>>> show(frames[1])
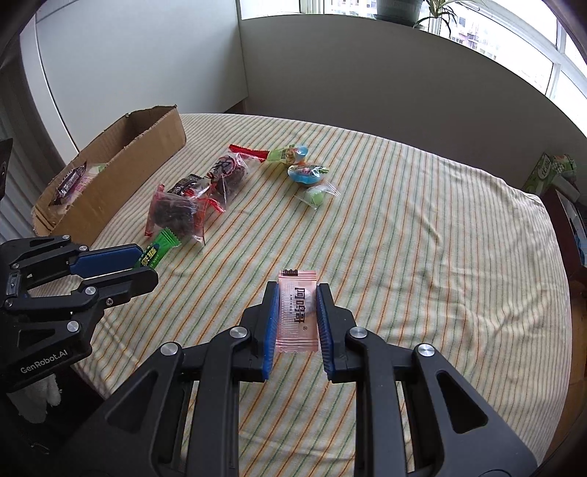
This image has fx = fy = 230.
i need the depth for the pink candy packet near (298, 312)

Around 11.6 cm.

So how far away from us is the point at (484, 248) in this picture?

Around 17.4 cm.

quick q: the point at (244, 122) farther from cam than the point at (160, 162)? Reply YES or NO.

YES.

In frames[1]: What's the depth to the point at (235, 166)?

Around 21.5 cm.

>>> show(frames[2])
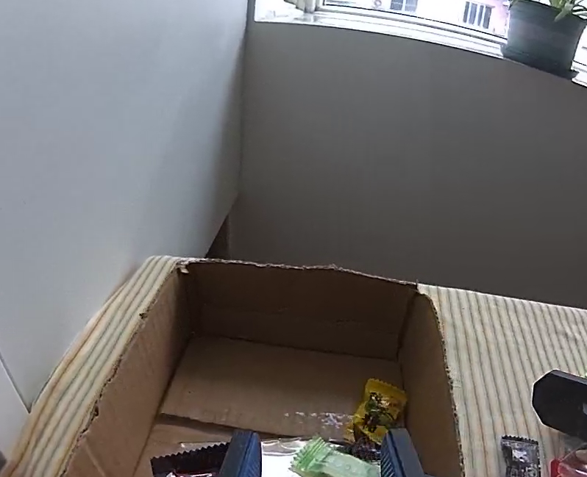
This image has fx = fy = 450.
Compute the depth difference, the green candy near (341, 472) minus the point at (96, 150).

Around -12.6 cm.

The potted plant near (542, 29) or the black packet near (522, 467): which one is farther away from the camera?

The potted plant.

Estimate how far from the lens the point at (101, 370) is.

Around 27.9 cm.

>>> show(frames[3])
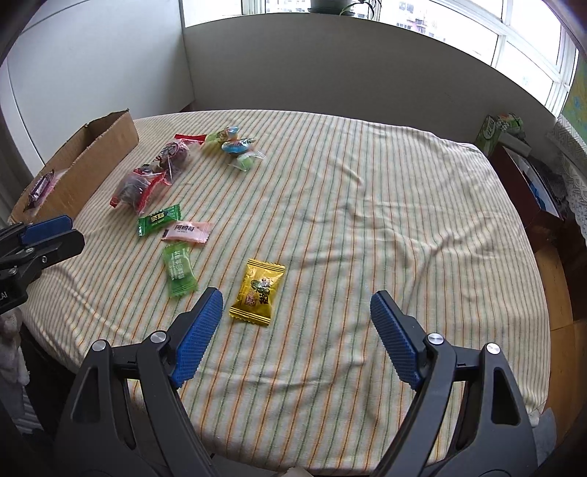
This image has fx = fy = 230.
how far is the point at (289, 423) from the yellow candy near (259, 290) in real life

Around 9.4 cm.

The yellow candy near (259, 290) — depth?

Around 14.9 cm.

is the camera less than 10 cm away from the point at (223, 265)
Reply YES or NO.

NO.

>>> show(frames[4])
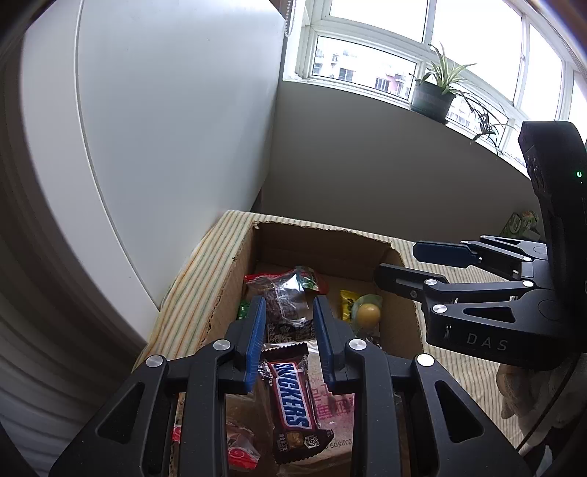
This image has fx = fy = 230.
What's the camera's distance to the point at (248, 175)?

Around 48.9 cm.

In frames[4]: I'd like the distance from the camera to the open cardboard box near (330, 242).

Around 25.3 cm.

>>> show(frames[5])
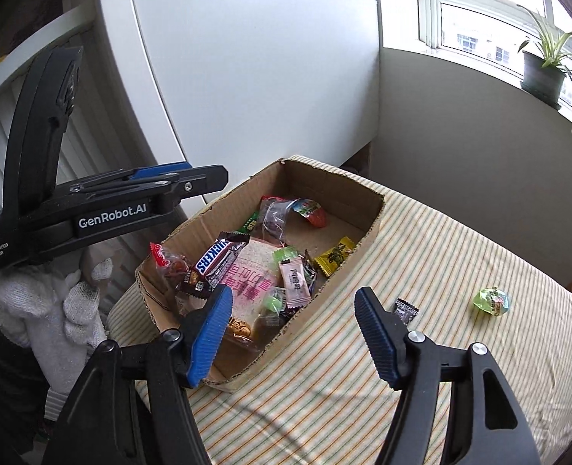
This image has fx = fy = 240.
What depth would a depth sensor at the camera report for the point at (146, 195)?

Around 9.1 cm.

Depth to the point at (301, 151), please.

Around 47.6 cm.

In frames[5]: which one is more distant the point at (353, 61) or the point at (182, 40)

The point at (353, 61).

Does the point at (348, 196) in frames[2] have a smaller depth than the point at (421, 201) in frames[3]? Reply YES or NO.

NO.

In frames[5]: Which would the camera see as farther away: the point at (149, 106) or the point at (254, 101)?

The point at (254, 101).

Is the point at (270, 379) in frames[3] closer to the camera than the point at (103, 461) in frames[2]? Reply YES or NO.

YES.

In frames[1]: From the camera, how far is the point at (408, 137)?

Around 62.7 cm.

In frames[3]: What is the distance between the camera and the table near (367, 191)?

Around 22.2 cm.

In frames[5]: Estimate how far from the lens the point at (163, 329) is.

Around 18.0 cm.

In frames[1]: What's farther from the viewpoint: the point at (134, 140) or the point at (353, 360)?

The point at (134, 140).

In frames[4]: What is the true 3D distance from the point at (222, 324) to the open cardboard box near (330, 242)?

Around 14.6 cm.

